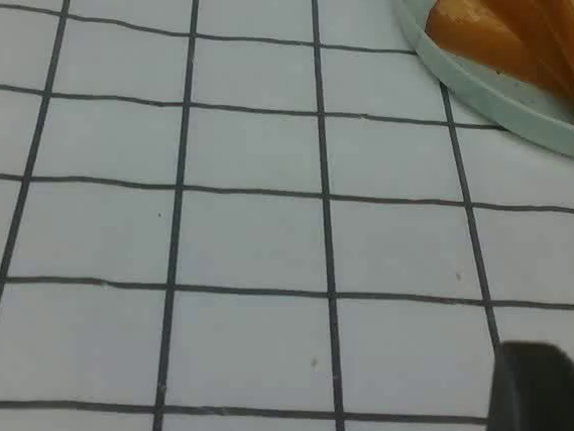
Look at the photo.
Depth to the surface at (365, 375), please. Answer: Depth: 24.6 cm.
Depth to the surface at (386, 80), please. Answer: Depth: 33.2 cm.
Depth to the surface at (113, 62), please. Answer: Depth: 31.9 cm.
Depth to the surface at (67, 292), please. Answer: Depth: 25.1 cm.
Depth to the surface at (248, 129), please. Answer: Depth: 30.5 cm.
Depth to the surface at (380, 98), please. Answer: Depth: 32.5 cm.
